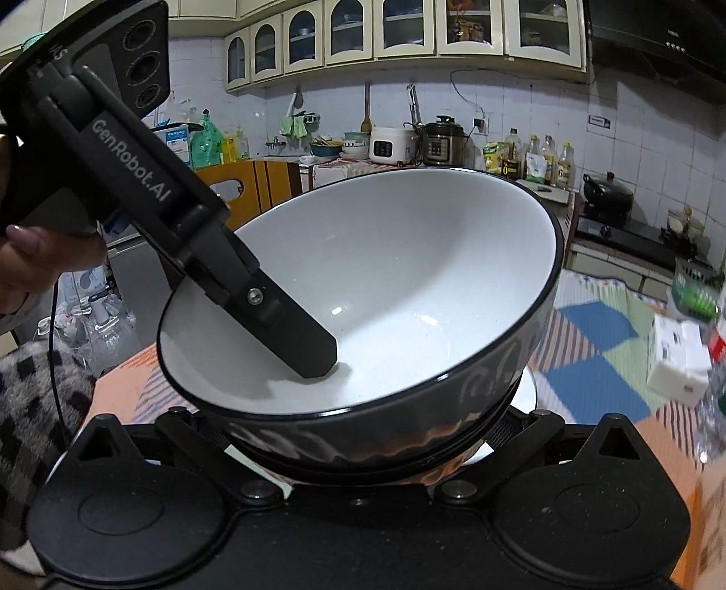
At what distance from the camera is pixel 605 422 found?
71 millimetres

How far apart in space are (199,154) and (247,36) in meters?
0.969

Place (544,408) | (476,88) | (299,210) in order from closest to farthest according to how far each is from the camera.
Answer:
(299,210), (544,408), (476,88)

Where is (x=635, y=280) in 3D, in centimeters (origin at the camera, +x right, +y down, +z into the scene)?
(114.3, -14.5, 104.2)

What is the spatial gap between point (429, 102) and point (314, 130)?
870 mm

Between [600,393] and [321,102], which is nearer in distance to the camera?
[600,393]

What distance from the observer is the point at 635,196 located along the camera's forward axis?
3.877 ft

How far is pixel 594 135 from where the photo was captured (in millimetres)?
1178

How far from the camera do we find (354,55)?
1429mm

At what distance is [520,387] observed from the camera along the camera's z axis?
0.301 meters

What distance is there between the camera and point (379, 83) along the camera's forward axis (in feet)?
5.576

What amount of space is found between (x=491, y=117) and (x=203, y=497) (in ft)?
6.271

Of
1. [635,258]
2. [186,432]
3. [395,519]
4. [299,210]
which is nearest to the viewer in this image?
[395,519]

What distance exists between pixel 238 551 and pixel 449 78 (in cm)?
201.6

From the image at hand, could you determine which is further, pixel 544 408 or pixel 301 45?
pixel 301 45

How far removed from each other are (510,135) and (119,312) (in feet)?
6.642

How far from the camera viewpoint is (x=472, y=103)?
57.96 inches

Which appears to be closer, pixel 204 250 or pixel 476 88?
pixel 204 250

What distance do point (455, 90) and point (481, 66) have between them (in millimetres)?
222

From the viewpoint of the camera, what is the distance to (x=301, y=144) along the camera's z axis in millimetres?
2228

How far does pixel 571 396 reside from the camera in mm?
334

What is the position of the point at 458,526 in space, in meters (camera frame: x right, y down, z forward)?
(0.017, 0.036, 0.048)

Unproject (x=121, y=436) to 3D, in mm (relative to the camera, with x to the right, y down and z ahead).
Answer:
(-59, 30, 65)
